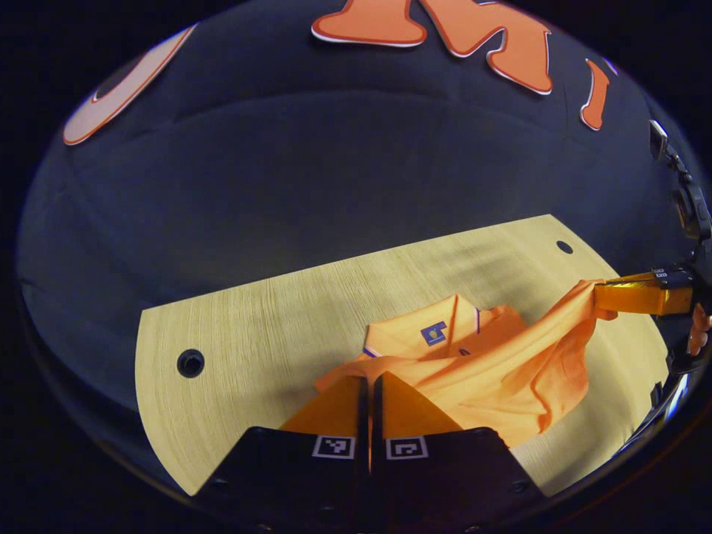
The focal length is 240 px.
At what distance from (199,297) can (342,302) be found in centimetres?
26.8

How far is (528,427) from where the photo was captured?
0.550 feet

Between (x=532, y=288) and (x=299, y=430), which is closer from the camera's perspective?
(x=299, y=430)

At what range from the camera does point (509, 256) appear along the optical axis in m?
0.427

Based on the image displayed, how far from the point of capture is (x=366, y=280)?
0.395m

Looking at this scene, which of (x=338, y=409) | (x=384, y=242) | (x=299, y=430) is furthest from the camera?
(x=384, y=242)

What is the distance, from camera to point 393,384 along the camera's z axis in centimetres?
11.9

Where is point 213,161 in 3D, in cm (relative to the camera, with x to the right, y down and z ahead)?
(-16.3, -13.7, 21.0)

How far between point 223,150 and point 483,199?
442 millimetres

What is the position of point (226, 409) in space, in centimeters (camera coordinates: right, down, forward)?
(-17.8, 21.2, 22.8)

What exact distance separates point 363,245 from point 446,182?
7.26 inches

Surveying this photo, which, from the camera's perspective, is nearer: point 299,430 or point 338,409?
point 299,430

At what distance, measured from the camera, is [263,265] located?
0.365 m

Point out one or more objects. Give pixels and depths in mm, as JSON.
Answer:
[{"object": "pale wooden counter", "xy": [251, 326], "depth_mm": 331}, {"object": "orange shirt", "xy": [489, 363], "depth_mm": 163}]

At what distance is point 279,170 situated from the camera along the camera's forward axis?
250mm

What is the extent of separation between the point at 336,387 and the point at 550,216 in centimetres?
80.7

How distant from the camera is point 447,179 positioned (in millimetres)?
333

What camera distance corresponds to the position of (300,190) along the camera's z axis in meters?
0.283
